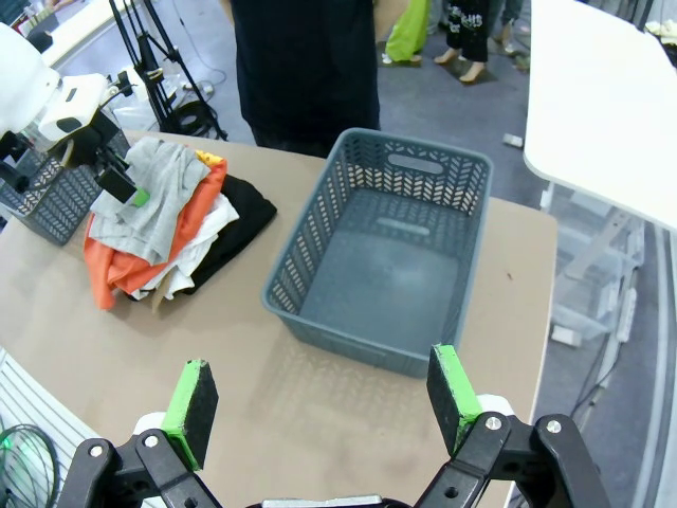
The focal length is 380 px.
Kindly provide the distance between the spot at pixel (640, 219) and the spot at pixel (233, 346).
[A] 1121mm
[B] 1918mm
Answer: [B] 1918mm
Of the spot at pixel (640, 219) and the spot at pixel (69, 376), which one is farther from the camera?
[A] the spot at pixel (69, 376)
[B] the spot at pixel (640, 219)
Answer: [B] the spot at pixel (640, 219)
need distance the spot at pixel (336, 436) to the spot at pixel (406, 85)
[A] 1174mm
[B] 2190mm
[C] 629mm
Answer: [B] 2190mm
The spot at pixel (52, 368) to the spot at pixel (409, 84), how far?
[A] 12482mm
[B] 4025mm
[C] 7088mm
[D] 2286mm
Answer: [D] 2286mm
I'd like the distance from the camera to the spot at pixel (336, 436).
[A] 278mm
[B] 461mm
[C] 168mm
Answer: [B] 461mm
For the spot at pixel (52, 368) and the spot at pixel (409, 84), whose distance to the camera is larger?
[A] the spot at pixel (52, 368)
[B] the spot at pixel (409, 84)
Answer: [B] the spot at pixel (409, 84)
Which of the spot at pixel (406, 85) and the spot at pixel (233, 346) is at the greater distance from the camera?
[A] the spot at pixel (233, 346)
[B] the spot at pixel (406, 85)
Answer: [B] the spot at pixel (406, 85)
